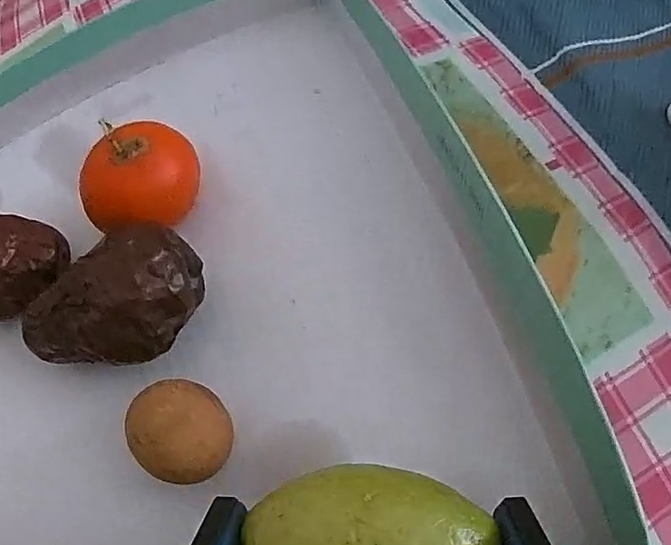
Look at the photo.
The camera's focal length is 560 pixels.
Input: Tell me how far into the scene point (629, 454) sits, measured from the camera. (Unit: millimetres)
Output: roughly 123 millimetres
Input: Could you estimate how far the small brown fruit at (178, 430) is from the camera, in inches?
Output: roughly 4.6 inches
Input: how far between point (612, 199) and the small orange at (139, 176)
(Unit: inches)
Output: roughly 5.4 inches
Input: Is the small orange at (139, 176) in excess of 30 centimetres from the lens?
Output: no
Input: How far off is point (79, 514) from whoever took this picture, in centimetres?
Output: roughly 13.2 centimetres
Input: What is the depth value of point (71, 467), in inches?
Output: roughly 5.4 inches
